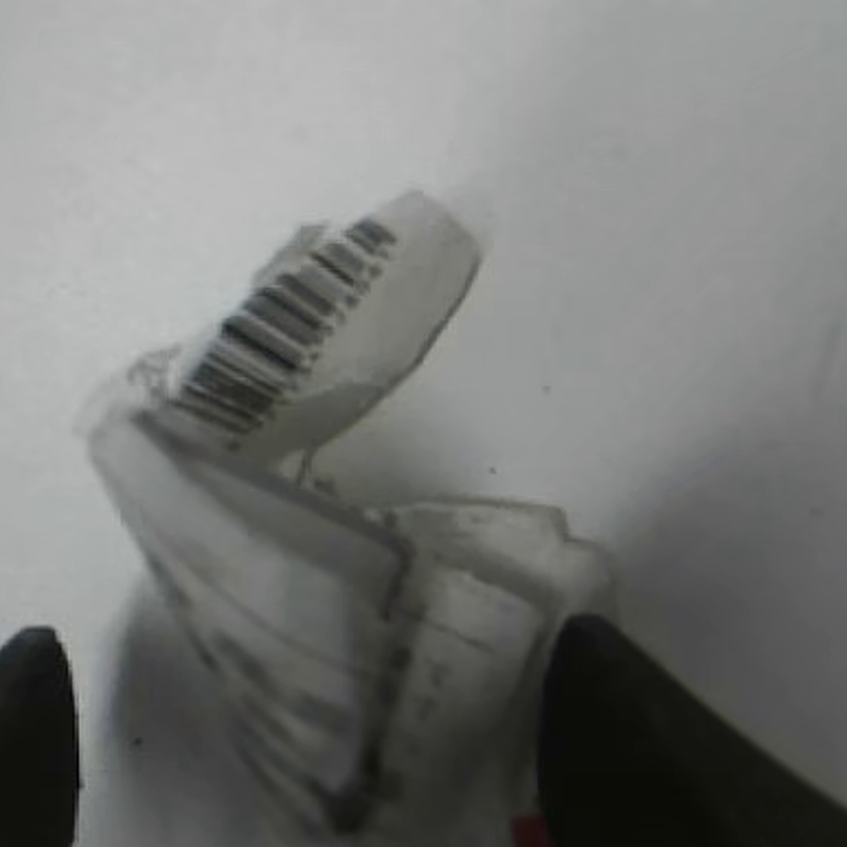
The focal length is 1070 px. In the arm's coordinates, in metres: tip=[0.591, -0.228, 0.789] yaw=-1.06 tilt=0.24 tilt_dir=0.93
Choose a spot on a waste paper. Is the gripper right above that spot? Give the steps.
Waste paper: at (349, 637)
Where the gripper would land: (312, 712)
Error right in the picture ≈ 0.006 m
Error up in the picture ≈ 0.016 m
Picture right, in the arm's axes = (cos(yaw), sin(yaw)) = (cos(-1.06), sin(-1.06)) = (0.489, -0.872)
Picture up, in the arm's axes = (-sin(yaw), cos(yaw)) = (0.872, 0.489)
Move = error right × picture right + error up × picture up = 0.006 × (0.489, -0.872) + 0.016 × (0.872, 0.489) = (0.017, 0.003) m
New position = tip + move = (0.591, -0.228) + (0.017, 0.003) = (0.608, -0.225) m
Length of the move = √(0.017² + 0.003²) = 0.017 m
Lined up (within 0.02 m)? 0.017 < 0.02, so yes
